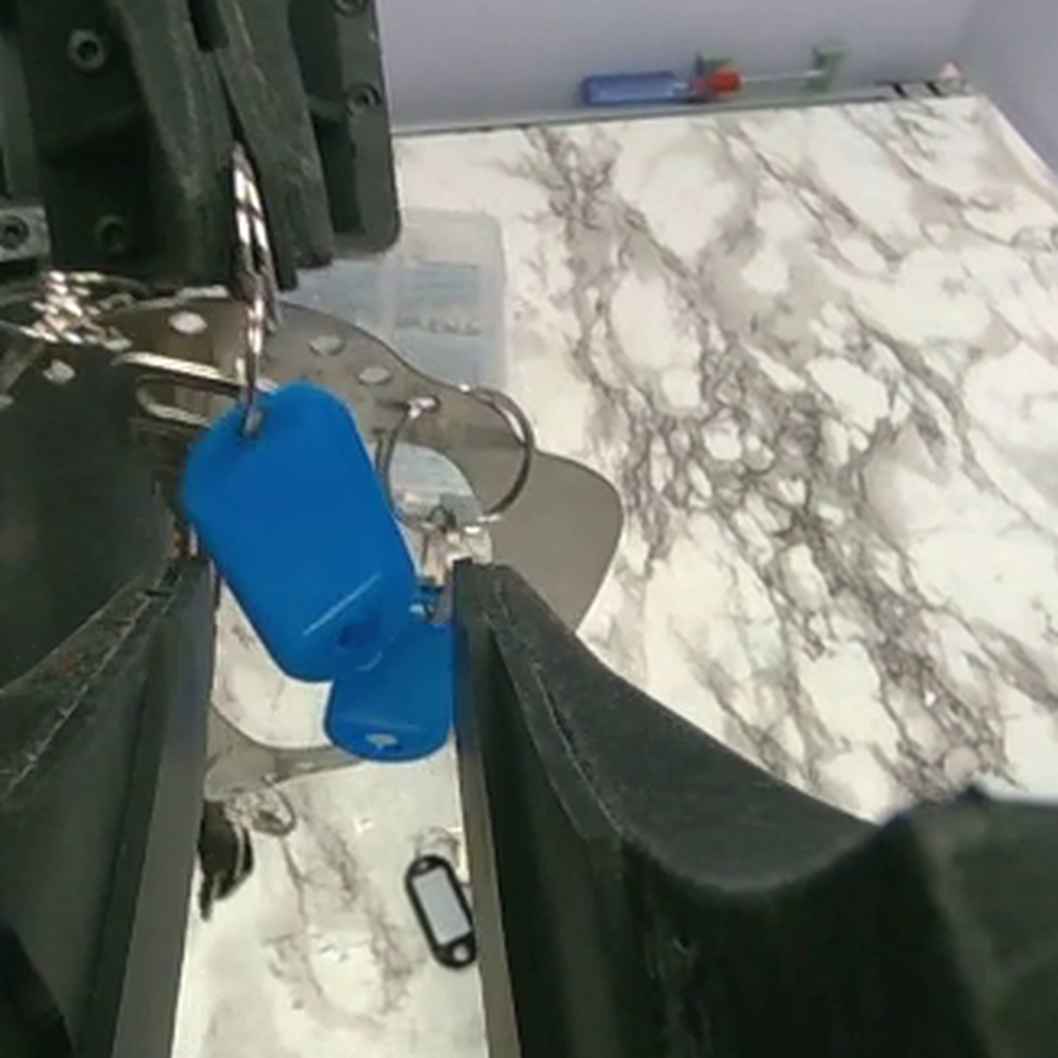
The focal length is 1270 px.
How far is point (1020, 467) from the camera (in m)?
0.720
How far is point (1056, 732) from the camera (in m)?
0.611
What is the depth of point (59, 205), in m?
0.211
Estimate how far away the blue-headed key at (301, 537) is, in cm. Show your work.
Physical size ~ 1.9 cm
Edge pixels: (223, 577), (385, 496)
Apparent size = sqrt((385 - 223)**2 + (577 - 496)**2) = 181 px
Depth = focal length * physical size / apparent size = 1270 * 1.9 / 181 = 13.3 cm
